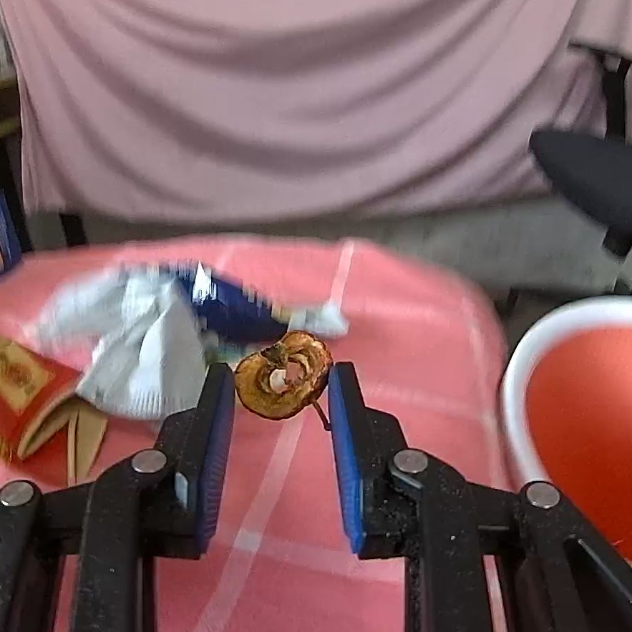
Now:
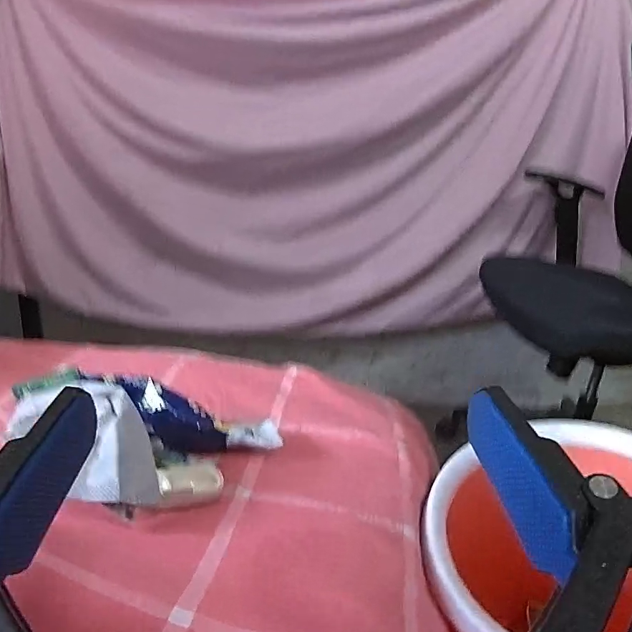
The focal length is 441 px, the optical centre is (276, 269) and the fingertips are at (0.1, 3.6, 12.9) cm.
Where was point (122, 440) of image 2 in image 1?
[167, 342]
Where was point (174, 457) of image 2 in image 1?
[231, 351]
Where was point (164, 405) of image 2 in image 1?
[216, 294]
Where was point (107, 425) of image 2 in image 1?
[149, 326]
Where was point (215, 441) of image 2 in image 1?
[274, 330]
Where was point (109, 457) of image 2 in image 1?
[151, 362]
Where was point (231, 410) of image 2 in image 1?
[289, 295]
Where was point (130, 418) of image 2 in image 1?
[176, 315]
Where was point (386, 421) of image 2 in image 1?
[454, 296]
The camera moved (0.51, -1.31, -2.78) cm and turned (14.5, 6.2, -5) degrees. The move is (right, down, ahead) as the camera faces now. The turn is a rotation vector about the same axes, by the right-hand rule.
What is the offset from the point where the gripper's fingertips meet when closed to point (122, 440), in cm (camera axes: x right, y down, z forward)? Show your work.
Same point in image 1: (167, 342)
Lens distortion: too large to triangulate
Depth ≈ 20.9 cm
Right of the camera ≈ -8.1 cm
Down from the camera ≈ 9.0 cm
From the fingertips = (right, down, depth) - fingertips = (-8.1, 9.0, 20.9) - (0.1, 3.6, 12.9) = (-8.2, 5.4, 8.0) cm
Between the fingers? no
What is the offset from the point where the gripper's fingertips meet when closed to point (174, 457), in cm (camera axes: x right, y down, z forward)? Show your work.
Same point in image 1: (231, 351)
Lens distortion: too large to triangulate
Depth ≈ 27.0 cm
Right of the camera ≈ -6.8 cm
Down from the camera ≈ 12.6 cm
From the fingertips = (right, down, depth) - fingertips = (-6.8, 12.6, 27.0) - (0.1, 3.6, 12.9) = (-6.9, 9.0, 14.1) cm
Between the fingers? no
